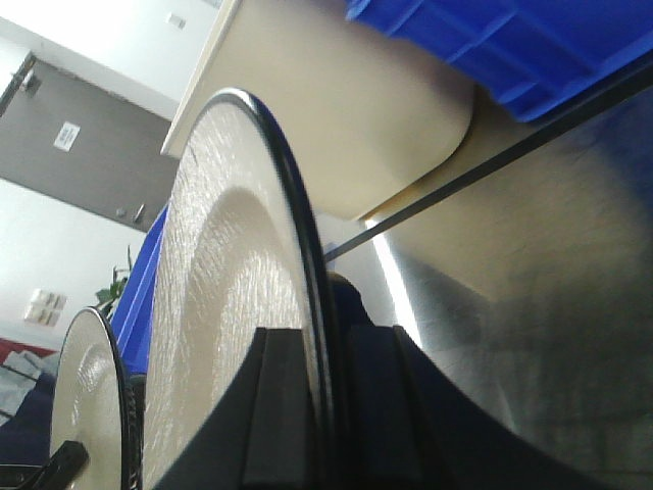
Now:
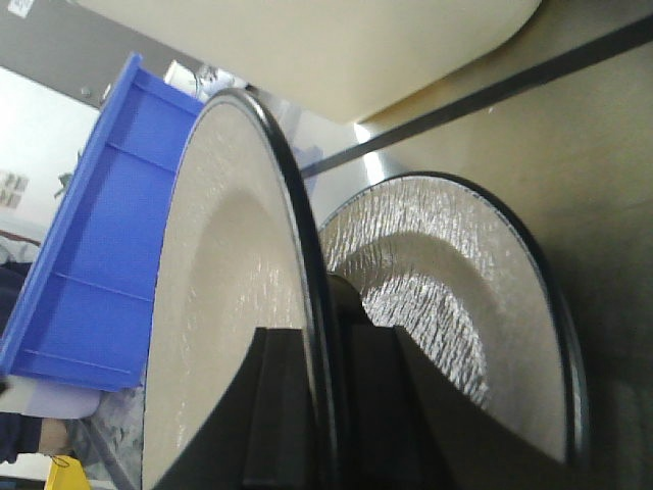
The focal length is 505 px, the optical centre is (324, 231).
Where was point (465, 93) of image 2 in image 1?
[427, 193]
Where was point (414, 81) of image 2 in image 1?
[394, 187]
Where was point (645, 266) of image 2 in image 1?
[523, 284]
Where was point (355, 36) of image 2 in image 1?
[351, 163]
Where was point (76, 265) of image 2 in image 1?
[142, 351]
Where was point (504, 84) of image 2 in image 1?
[449, 185]
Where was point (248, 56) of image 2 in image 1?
hidden
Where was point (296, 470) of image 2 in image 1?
on the gripper
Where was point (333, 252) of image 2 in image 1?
hidden
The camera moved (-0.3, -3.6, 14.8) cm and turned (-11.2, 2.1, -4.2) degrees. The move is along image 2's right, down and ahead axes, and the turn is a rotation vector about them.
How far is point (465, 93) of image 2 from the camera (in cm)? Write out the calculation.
In image 1: (427, 193)
Lens distortion: small
With the camera's turn undone = (427, 193) rotated by (11.2, -2.1, 4.2) degrees = (417, 99)
Shift in x = 417 - 465 = -48 px
Pixels from centre = 417 - 324 = 93 px
Depth = (focal length * move right - pixels from centre * move ahead) / shift = (505 * (-0.3) - 93 * 14.8) / (-48) = (-151.5 - 1376.4) / (-48) = -1527.9 / (-48) = 31.8 cm
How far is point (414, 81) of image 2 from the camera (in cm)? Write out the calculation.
In image 1: (394, 187)
Lens distortion: small
With the camera's turn undone = (394, 187) rotated by (11.2, -2.1, 4.2) degrees = (384, 90)
Shift in x = 384 - 414 = -30 px
Pixels from centre = 384 - 324 = 60 px
Depth = (focal length * move right - pixels from centre * move ahead) / shift = (505 * (-0.3) - 60 * 14.8) / (-30) = (-151.5 - 888) / (-30) = -1039.5 / (-30) = 34.6 cm
